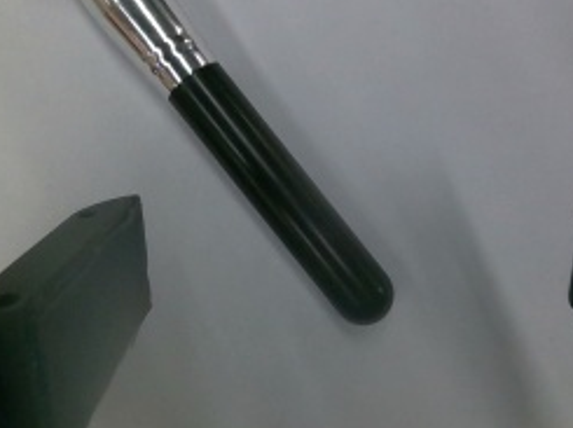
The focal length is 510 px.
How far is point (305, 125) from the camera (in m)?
0.145
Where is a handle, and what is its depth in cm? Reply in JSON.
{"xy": [270, 176], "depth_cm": 13.1}
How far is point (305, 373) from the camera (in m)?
0.144
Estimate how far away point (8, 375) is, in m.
0.060
